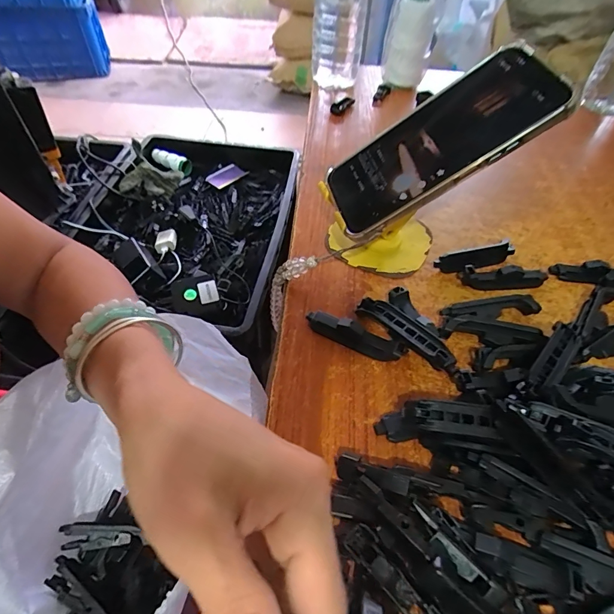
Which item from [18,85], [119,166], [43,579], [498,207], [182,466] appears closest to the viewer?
[182,466]

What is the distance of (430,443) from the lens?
232 millimetres

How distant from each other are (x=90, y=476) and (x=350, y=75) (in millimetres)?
589

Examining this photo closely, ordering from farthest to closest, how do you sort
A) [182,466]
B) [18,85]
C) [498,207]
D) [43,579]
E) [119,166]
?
[119,166] > [18,85] > [498,207] > [43,579] > [182,466]

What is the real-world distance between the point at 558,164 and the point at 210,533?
540 millimetres

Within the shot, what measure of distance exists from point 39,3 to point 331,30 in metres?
2.02

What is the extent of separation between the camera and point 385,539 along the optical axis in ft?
0.62

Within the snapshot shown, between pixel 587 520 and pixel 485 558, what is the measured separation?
0.200 feet

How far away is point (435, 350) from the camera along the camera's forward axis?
0.27 m

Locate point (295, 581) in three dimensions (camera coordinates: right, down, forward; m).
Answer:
(-0.004, 0.086, 0.121)

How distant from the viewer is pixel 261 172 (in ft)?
3.30

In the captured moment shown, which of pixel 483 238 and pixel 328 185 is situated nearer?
pixel 328 185

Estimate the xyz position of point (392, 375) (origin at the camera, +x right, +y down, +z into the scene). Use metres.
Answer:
(0.061, 0.048, 0.271)

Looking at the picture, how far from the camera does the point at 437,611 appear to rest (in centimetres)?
17.4

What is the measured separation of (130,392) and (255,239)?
0.72m

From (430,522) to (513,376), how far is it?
11.7cm

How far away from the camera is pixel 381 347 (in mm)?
278

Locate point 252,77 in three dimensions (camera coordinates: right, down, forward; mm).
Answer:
(-283, -1184, 1988)

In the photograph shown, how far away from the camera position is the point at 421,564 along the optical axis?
0.18m

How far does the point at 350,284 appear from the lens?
0.32 metres

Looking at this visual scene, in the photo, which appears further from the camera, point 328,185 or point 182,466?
point 328,185

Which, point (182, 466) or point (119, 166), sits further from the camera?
point (119, 166)

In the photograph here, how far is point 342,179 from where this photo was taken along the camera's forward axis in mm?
320
